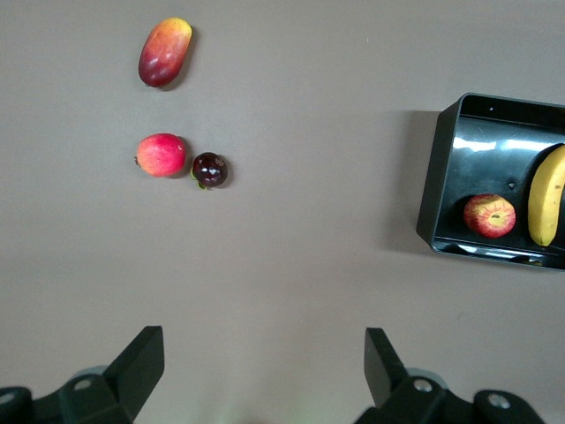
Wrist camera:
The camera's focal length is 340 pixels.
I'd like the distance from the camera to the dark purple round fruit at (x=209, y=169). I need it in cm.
57.7 cm
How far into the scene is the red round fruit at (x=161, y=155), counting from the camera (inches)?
22.3 in
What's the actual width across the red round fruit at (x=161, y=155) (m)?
0.081 m
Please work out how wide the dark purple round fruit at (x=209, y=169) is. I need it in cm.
6.0 cm
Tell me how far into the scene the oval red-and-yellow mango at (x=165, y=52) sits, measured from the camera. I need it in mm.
553 mm
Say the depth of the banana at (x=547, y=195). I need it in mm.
566 mm
